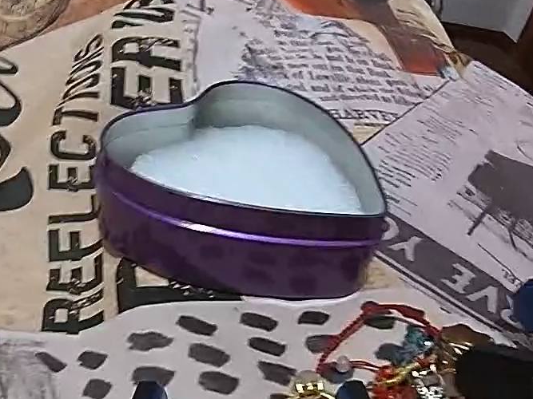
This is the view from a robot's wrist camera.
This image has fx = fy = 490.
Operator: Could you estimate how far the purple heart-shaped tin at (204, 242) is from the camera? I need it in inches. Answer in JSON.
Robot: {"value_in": 5.9}
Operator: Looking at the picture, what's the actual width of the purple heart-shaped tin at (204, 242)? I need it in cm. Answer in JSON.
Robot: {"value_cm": 9.5}
